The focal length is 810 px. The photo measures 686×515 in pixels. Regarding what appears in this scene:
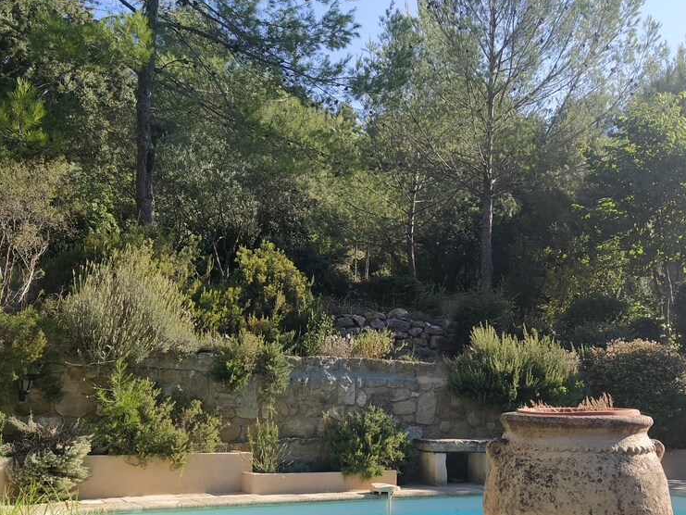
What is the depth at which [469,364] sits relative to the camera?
35.1 ft

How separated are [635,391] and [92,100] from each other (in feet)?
34.9

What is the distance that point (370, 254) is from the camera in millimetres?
19455

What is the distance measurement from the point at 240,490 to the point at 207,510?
1.22 meters

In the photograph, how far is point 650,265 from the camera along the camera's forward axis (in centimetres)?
1514

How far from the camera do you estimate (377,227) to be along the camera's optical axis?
18912 millimetres

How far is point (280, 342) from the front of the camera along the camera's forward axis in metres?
10.3

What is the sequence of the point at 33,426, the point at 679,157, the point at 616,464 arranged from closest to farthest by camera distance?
the point at 616,464 < the point at 33,426 < the point at 679,157

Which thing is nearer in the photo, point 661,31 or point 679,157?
point 679,157

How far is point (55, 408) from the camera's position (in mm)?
8707

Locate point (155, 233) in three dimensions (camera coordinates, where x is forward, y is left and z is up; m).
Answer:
(11.64, 2.63, 0.32)

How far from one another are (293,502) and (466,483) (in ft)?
10.00

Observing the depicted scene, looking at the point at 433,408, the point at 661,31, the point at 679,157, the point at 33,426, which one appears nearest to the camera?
the point at 33,426

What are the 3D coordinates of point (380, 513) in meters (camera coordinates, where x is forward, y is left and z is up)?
(8.32, -0.39, -2.68)

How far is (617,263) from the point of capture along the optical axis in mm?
16346

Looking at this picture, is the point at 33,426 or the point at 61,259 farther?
the point at 61,259

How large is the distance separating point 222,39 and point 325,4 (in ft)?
5.29

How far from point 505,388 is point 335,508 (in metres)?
3.18

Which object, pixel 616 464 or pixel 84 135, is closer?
pixel 616 464

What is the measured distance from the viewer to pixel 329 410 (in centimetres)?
985

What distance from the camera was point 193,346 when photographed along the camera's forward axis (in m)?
9.22

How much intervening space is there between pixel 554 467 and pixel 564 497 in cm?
12

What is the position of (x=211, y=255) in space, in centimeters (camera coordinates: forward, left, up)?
(1453, 231, 3)
